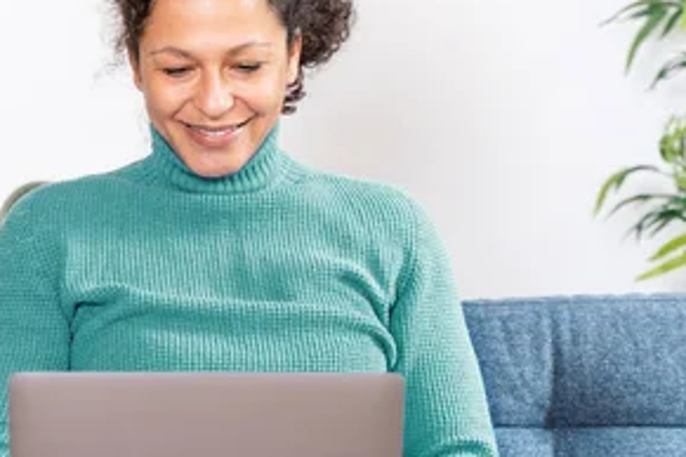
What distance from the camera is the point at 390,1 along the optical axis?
342cm

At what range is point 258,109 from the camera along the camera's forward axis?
2059 millimetres

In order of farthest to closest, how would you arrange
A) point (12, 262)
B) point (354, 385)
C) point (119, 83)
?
point (119, 83)
point (12, 262)
point (354, 385)

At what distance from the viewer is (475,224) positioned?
11.5 feet

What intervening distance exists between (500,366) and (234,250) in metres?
0.41

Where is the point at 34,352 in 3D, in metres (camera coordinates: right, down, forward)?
(-0.34, 0.14, 1.97)

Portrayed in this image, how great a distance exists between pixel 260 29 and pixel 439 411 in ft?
1.54

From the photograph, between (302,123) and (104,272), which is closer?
(104,272)

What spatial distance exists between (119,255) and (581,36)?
65.5 inches

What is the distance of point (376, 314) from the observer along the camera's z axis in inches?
81.3

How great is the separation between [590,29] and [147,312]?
67.2 inches

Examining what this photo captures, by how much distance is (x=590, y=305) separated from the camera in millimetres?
2343

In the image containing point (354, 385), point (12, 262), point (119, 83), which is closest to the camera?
point (354, 385)

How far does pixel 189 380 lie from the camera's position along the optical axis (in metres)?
1.59

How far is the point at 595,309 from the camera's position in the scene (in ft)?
7.66

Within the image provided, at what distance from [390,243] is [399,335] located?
11 cm

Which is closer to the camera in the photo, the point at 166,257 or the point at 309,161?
the point at 166,257

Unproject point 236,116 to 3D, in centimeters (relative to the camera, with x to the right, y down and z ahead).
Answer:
(-12, -13, 206)

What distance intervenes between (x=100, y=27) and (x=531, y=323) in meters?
1.34

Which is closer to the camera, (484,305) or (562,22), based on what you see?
(484,305)

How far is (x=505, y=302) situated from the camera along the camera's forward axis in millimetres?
2333

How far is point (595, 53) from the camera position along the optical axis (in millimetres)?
3510

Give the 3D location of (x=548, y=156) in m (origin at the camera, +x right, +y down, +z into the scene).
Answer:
(0.39, -0.14, 3.52)
